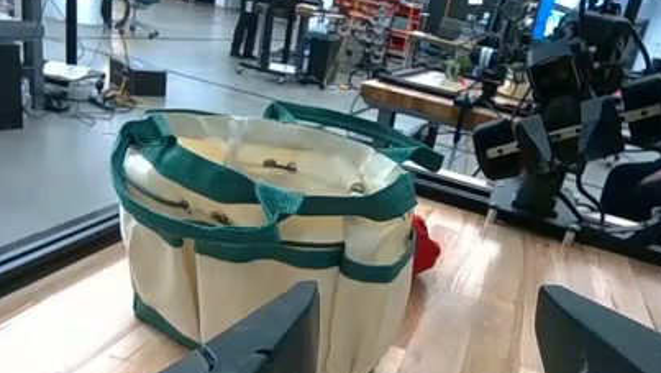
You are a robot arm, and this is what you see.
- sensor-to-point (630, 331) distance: 3.0 inches.
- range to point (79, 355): 13.8 inches.
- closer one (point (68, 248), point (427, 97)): Point (68, 248).
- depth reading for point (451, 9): 161.6 inches.
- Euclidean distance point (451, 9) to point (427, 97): 106.6 inches.
